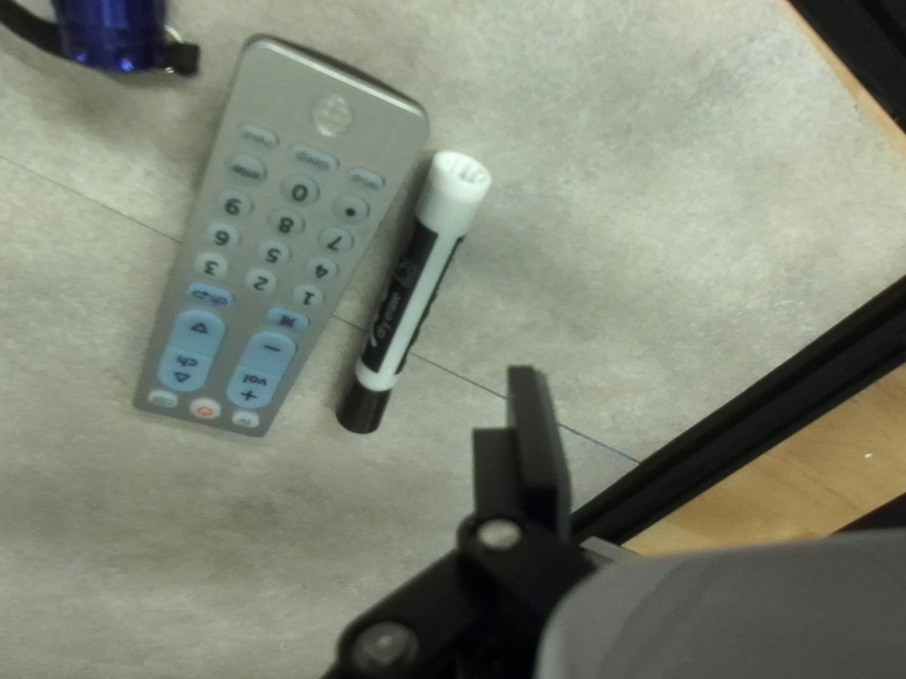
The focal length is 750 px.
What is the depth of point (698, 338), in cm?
29.5
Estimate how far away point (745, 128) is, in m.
0.23
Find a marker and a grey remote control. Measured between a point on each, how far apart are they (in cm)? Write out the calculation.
Marker: pixel (458, 180), depth ≈ 21.6 cm
Grey remote control: pixel (320, 135), depth ≈ 18.9 cm
Gap across the image ≈ 3.4 cm
Depth gap = 21.6 - 18.9 = 2.7 cm
Distance = √(gap across the image² + depth gap²) = √(3.4² + 2.7²) = 4.3 cm
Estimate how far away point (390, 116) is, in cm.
18.7
